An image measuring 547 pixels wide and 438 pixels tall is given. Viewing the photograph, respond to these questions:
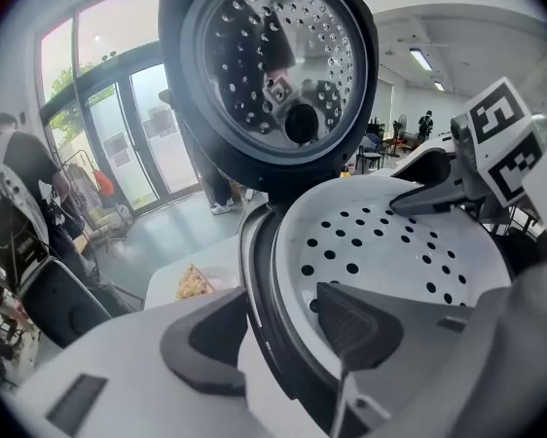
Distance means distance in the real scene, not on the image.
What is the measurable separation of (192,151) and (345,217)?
5.657 ft

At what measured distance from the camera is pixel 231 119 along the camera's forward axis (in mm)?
104

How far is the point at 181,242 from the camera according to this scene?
65.25 inches

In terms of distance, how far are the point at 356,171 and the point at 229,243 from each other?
3317mm

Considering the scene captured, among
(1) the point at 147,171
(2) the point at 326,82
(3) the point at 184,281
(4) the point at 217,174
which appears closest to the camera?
(2) the point at 326,82

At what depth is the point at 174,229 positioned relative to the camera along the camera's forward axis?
186.8 centimetres

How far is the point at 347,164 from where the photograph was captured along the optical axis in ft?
8.018

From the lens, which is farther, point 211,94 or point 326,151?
point 326,151

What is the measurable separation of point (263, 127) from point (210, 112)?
0.050 metres

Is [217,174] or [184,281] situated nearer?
[184,281]

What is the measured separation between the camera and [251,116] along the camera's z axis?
0.113 m

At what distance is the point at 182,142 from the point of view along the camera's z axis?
2115mm

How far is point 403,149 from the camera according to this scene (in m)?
3.715

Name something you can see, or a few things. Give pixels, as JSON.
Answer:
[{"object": "raised lid", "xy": [278, 66]}]

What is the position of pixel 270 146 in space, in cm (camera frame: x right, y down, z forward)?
(-0.4, -7.0, 13.2)

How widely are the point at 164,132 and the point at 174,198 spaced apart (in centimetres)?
117.2

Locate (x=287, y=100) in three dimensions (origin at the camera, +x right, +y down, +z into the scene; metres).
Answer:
(0.012, -0.111, 0.114)

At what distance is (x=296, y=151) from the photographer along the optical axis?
151 mm
